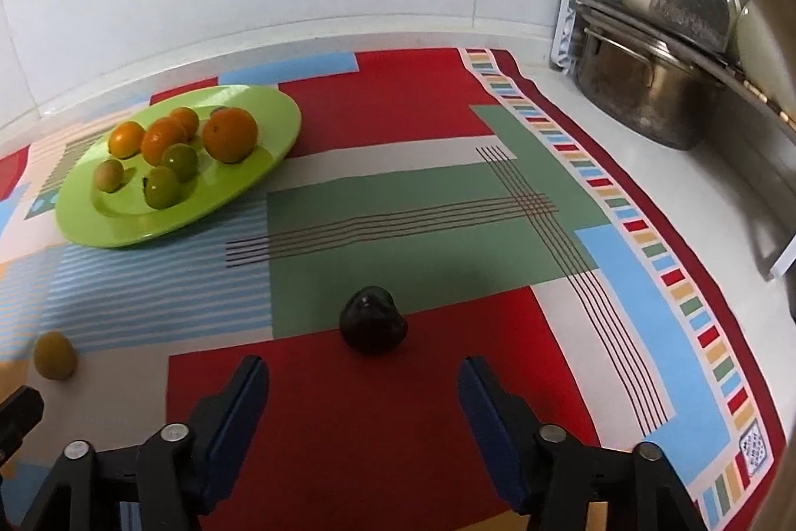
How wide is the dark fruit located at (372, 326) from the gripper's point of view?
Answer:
About 0.026 m.
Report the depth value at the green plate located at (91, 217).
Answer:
About 0.206 m.
